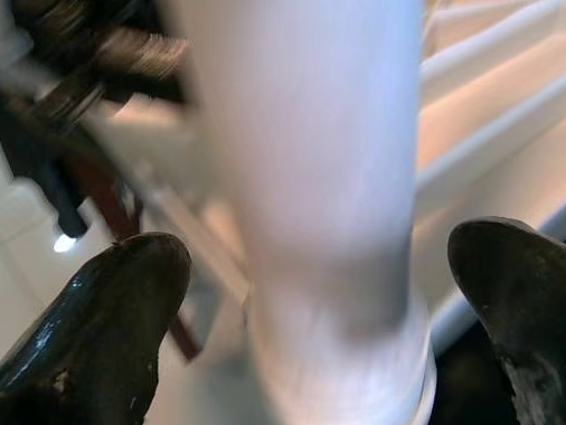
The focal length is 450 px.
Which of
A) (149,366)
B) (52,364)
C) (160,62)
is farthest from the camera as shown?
(160,62)

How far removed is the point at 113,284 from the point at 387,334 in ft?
0.206

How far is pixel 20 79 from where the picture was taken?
0.477 feet

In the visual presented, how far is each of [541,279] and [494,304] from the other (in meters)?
0.014

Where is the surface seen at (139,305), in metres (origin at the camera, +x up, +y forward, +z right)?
(-0.016, 0.077, -0.024)

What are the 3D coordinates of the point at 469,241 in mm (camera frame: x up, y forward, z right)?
(-6, 95, 39)

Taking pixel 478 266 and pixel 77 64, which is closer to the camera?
pixel 478 266

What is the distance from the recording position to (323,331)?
0.101 metres

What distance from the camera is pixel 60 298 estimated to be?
72 millimetres

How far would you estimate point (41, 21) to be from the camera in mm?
133

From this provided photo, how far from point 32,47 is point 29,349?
11.2 centimetres

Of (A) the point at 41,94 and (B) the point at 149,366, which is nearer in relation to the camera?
(B) the point at 149,366

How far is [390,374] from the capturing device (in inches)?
4.16

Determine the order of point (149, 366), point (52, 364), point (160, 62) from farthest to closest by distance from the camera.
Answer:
1. point (160, 62)
2. point (149, 366)
3. point (52, 364)

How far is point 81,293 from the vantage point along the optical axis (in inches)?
2.74

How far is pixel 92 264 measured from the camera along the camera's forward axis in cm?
8.1

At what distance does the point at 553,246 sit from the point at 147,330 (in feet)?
0.235

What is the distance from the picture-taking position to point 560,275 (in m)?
0.069

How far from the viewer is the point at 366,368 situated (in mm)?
104

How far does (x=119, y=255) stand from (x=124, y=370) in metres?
0.022

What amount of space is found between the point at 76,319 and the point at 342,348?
0.195ft

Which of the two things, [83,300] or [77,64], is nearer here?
[83,300]

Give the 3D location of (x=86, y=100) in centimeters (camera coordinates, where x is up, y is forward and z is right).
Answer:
(3.6, 14.1, -6.2)
